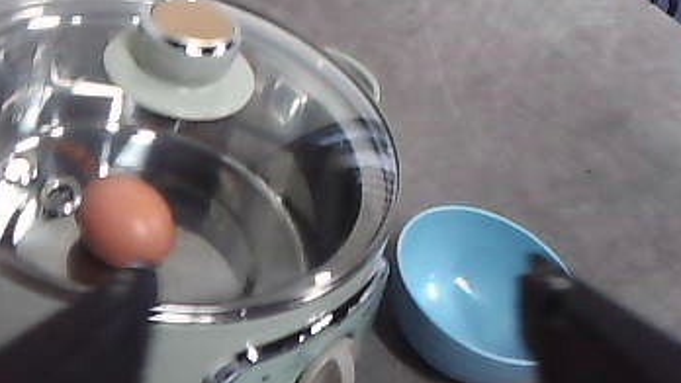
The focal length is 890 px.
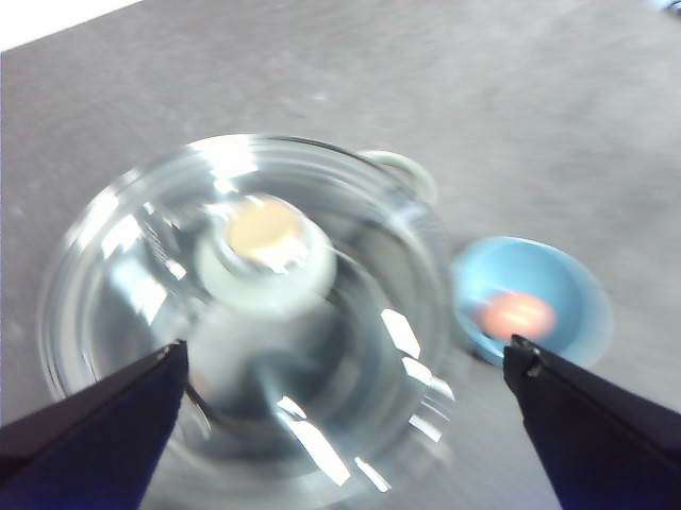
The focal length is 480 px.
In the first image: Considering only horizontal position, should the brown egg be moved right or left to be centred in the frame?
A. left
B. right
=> B
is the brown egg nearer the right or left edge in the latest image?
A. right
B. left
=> A
